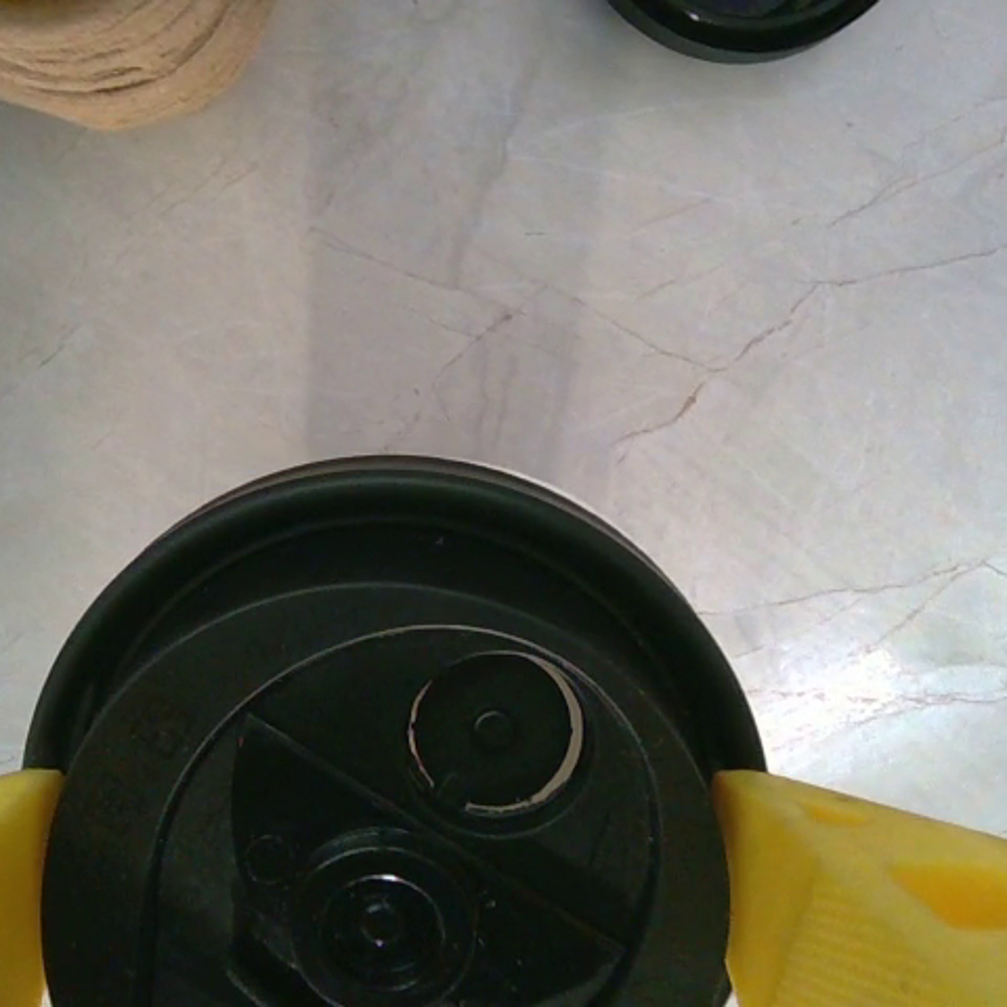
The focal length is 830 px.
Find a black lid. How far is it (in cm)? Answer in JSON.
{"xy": [391, 733], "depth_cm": 8.5}
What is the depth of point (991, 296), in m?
0.215
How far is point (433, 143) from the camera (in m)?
0.221
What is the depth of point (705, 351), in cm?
22.0
